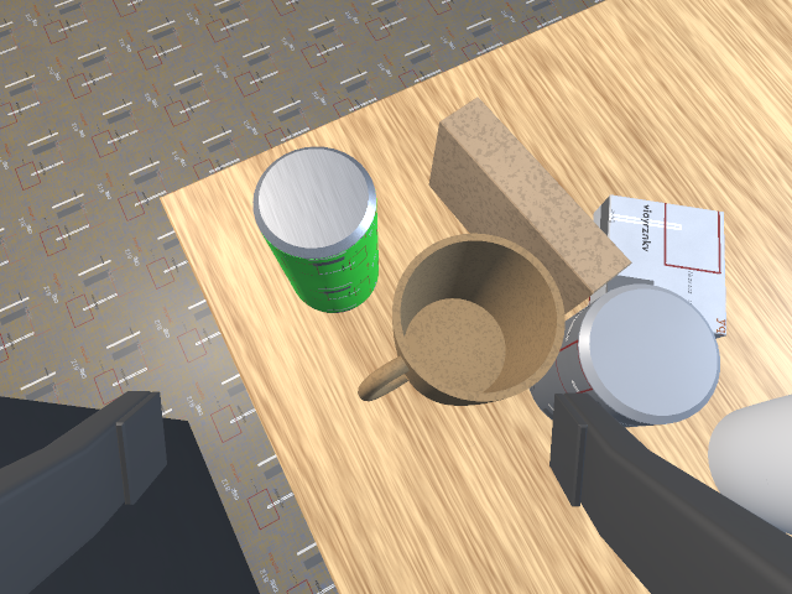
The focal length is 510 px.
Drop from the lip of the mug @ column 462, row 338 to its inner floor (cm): 10 cm
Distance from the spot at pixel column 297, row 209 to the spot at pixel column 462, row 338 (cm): 16 cm
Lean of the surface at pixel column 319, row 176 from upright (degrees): 90°
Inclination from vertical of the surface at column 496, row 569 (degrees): 90°
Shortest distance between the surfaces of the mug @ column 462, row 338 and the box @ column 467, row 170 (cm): 2 cm
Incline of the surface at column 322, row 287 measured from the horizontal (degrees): 90°
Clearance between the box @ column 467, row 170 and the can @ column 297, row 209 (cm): 7 cm
